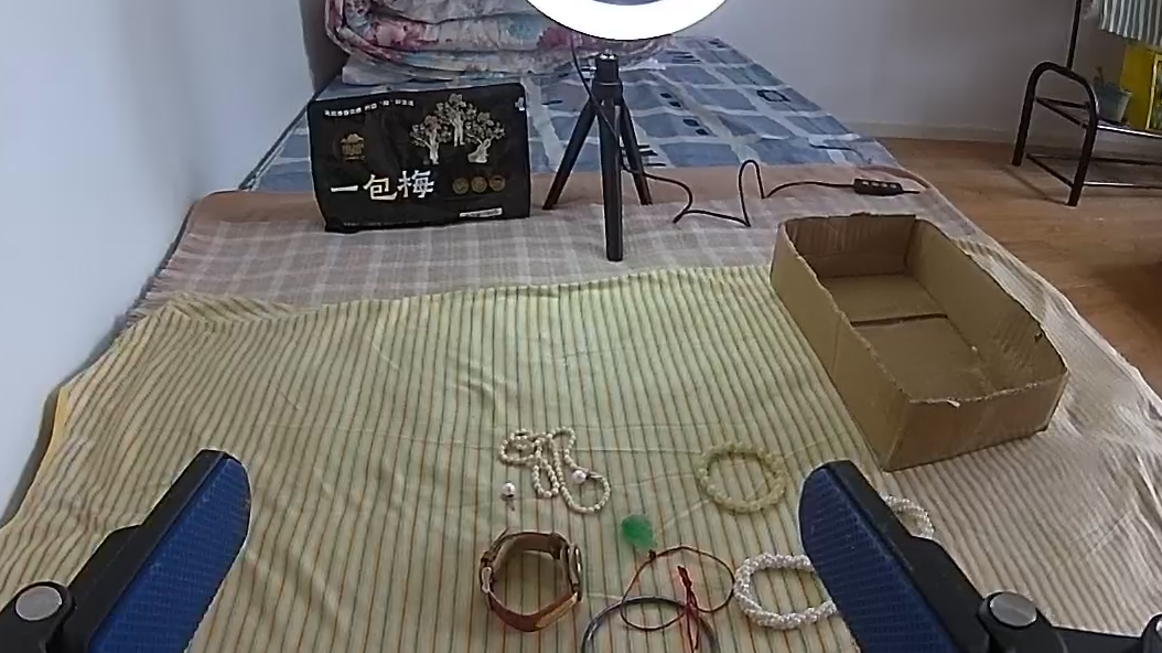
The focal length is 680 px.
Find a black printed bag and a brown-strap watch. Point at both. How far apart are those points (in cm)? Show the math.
Black printed bag: pixel (419, 169), depth ≈ 71.8 cm
Brown-strap watch: pixel (533, 571), depth ≈ 36.0 cm
Gap in the image plane ≈ 30.2 cm
Depth gap = 71.8 - 36.0 = 35.8 cm
Total distance = sqrt(gap in the image plane^2 + depth gap^2) = sqrt(30.2^2 + 35.8^2) = 46.8 cm
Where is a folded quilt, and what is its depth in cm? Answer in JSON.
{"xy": [470, 4], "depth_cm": 131.3}
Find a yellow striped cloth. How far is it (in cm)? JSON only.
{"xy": [351, 410], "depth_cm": 47.6}
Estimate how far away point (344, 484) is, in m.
0.416
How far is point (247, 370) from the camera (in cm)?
51.2
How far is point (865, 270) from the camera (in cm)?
60.3
